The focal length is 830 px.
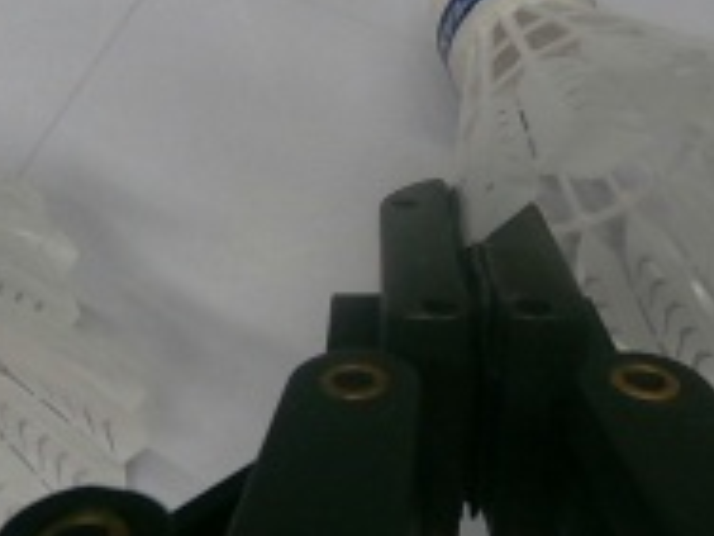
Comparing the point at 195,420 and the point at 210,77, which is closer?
the point at 195,420

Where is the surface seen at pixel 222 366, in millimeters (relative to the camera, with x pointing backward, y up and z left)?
(-139, -16, 22)

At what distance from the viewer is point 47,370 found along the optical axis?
5.52 inches

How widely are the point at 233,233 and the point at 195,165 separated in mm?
16

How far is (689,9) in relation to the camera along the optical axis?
15.0 cm

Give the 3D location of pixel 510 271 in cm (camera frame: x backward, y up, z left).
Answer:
(-8.6, 0.0, -1.6)

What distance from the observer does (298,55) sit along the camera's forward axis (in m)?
0.157

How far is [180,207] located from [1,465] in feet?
0.171

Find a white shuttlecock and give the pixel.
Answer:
(643, 119)

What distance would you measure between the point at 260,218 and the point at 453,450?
7.5 cm

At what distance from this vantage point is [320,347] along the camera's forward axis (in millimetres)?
138

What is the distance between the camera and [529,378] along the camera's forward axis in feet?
0.256

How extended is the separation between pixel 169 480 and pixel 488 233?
70mm

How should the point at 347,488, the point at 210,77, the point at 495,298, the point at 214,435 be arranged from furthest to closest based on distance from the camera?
the point at 210,77
the point at 214,435
the point at 495,298
the point at 347,488

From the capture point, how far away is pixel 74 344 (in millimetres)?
141

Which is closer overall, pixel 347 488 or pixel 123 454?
pixel 347 488

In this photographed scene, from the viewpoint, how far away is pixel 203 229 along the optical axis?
0.485 feet

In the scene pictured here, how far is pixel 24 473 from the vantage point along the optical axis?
0.452 feet
